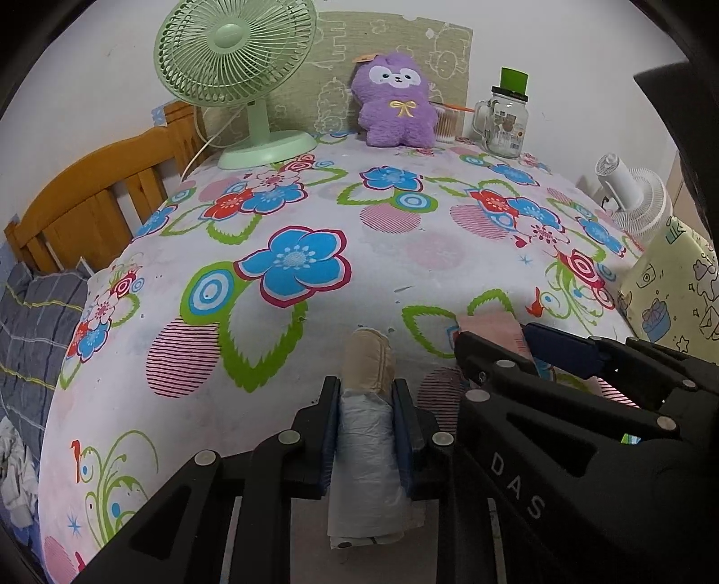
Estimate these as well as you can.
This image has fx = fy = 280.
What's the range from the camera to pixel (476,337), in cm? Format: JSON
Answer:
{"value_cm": 12.3}
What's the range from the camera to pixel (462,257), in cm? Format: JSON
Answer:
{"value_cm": 20.0}
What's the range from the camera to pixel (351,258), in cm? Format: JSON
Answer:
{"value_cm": 19.7}
